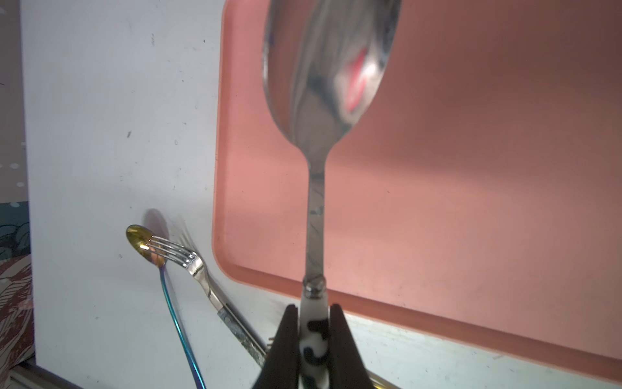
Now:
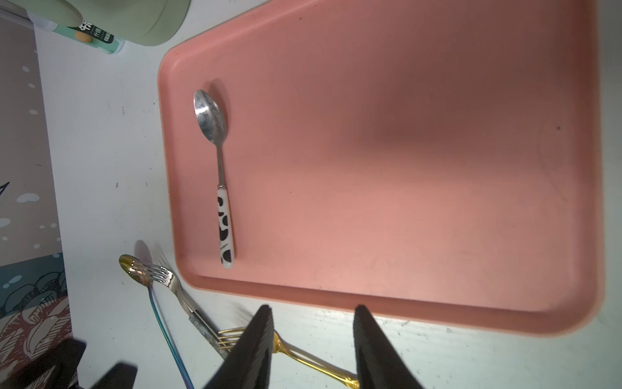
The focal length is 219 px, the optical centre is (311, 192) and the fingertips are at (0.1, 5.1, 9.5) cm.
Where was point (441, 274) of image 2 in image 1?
[556, 314]
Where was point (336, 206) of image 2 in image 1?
[444, 219]
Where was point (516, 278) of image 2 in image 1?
out of view
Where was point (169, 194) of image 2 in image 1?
[216, 162]
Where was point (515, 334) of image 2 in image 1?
out of view
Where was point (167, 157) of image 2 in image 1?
[219, 114]
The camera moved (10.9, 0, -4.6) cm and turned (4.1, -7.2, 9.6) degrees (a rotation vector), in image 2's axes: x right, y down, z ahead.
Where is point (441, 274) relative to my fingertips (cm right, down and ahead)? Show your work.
In image 1: (556, 314)
Lens distortion: small
With the camera's turn undone = (556, 314) rotated by (-4.1, 7.2, -9.6) degrees = (666, 305)
Disparity in x = 666 − 441 = 225 px
Pixels from centre = 666 − 311 = 355 px
Depth = (focal length × move right − pixels from centre × move ahead) / disparity = (219 × 10.9 − 355 × (-4.6)) / 225 = (2387.1 − (-1633)) / 225 = 4020.1 / 225 = 17.9 cm
Right of the camera ≈ 10.6 cm
Down from the camera ≈ 6.3 cm
From the fingertips = (right, down, depth) − fingertips = (10.6, 6.3, 17.9) − (0.1, 5.1, 9.5) = (10.5, 1.2, 8.4) cm
Would the fingertips close on that exact spot? no
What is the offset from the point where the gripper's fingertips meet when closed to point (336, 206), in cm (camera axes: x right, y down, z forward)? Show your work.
In image 1: (444, 219)
Lens distortion: small
With the camera's turn undone = (444, 219) rotated by (-4.1, 7.2, -9.6) degrees = (491, 211)
Disparity in x = 491 − 336 = 155 px
Pixels from centre = 491 − 311 = 180 px
Depth = (focal length × move right − pixels from centre × move ahead) / disparity = (219 × 10.9 − 180 × (-4.6)) / 155 = (2387.1 − (-828)) / 155 = 3215.1 / 155 = 20.7 cm
Right of the camera = (x − centre x) × depth / focal length = (336 − 311) × 20.7 / 219 = 2.4 cm
Down from the camera = (y − centre y) × depth / focal length = (206 − 192) × 20.7 / 219 = 1.3 cm
From the fingertips = (right, down, depth) − fingertips = (2.4, 1.3, 20.7) − (0.1, 5.1, 9.5) = (2.3, -3.8, 11.2) cm
Would the fingertips close on that exact spot? no
